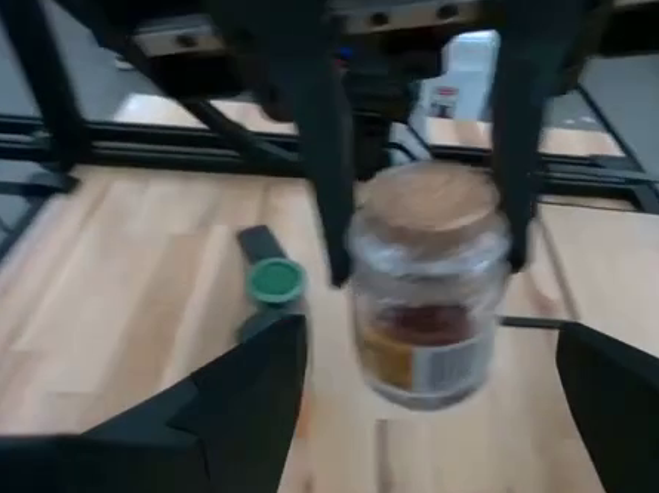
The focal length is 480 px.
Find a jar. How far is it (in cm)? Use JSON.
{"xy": [422, 290], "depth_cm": 10.9}
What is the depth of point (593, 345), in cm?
9.1
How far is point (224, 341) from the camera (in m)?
0.436
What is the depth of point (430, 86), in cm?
166.3
